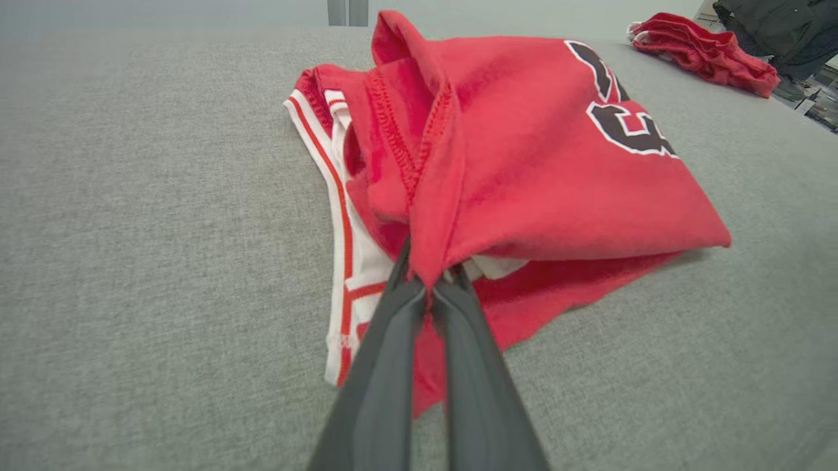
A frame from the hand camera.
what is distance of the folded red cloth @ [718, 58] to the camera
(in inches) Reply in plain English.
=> The z-distance from the camera to the folded red cloth @ [718, 58] is 14.1 inches.
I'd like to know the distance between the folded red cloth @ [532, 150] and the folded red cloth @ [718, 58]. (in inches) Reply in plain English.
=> The folded red cloth @ [532, 150] and the folded red cloth @ [718, 58] sit about 16.3 inches from each other.
